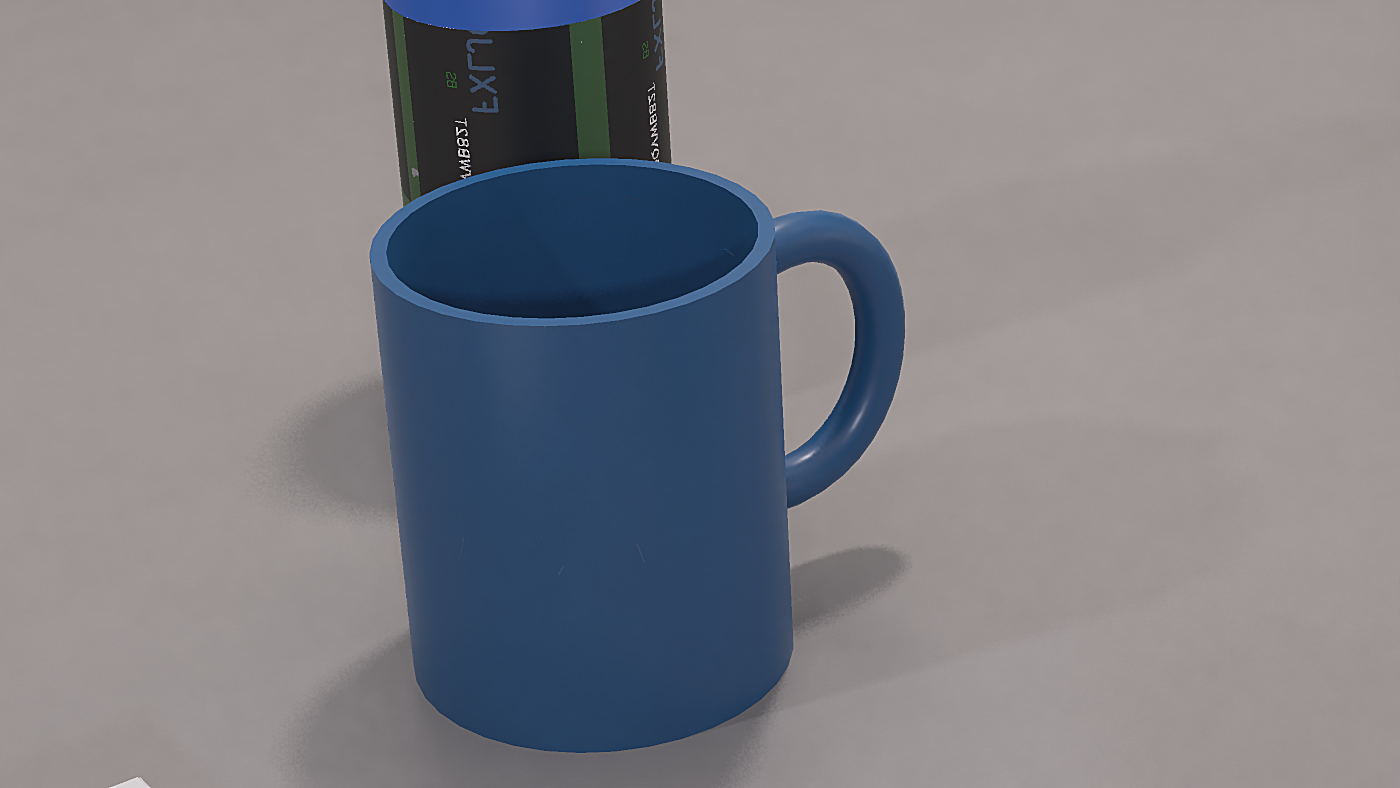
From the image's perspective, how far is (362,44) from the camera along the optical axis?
0.914 meters

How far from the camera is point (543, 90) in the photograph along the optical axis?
0.644 meters

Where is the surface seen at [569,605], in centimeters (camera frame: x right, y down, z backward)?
(-2.3, 3.7, -56.8)

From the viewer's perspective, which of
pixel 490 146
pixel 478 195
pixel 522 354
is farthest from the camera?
pixel 490 146

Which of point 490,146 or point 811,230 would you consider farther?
point 490,146

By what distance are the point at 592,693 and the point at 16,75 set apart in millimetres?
399

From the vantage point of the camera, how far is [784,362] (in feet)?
2.359

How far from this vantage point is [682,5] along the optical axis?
36.56 inches

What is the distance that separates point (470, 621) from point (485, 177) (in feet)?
0.279

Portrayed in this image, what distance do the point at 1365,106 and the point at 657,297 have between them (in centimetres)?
29.0

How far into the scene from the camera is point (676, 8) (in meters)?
0.927

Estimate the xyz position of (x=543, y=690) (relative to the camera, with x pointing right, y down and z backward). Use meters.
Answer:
(-0.028, 0.053, -0.577)

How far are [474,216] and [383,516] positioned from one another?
0.089 metres

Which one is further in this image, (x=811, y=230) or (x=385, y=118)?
(x=385, y=118)

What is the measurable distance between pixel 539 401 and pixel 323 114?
13.18 inches

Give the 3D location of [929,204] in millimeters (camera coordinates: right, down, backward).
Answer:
(57, -47, -793)

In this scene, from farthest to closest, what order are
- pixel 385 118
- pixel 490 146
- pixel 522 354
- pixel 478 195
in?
pixel 385 118, pixel 490 146, pixel 478 195, pixel 522 354

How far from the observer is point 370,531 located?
65.9 centimetres

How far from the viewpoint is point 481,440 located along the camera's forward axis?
0.557 m

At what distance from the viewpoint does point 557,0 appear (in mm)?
637

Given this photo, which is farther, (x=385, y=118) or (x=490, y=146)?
(x=385, y=118)

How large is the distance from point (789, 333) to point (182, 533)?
0.495 feet

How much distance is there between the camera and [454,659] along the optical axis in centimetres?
58.5
